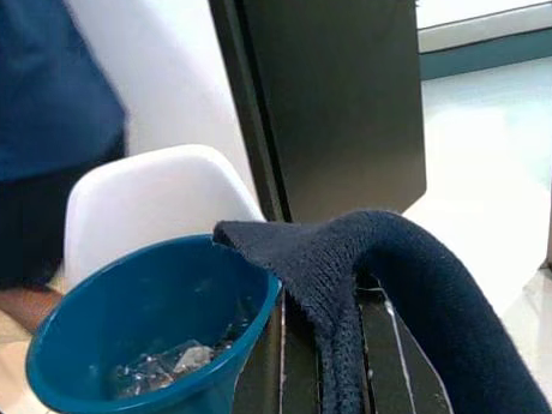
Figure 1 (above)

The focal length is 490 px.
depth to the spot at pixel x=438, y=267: 10.1 cm.
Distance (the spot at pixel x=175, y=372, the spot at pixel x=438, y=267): 64.7 cm.
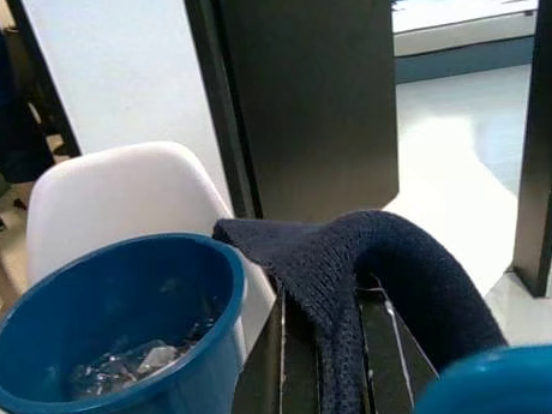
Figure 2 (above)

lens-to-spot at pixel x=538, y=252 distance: 131.7 cm.
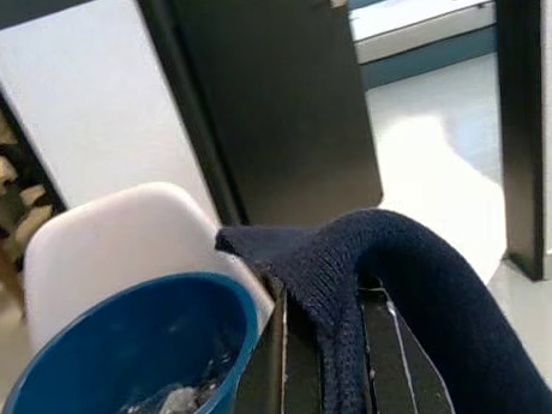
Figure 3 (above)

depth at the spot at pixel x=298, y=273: 8.1 cm.
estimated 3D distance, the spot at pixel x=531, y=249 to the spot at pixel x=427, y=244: 143.4 cm.
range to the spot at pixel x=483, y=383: 10.4 cm.
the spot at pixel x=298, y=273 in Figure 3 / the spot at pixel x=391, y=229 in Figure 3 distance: 2.6 cm.
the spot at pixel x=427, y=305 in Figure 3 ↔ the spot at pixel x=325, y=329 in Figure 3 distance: 4.0 cm.
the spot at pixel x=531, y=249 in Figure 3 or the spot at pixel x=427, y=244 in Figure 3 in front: The spot at pixel x=427, y=244 in Figure 3.
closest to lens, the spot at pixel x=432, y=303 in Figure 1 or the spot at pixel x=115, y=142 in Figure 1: The spot at pixel x=432, y=303 in Figure 1.
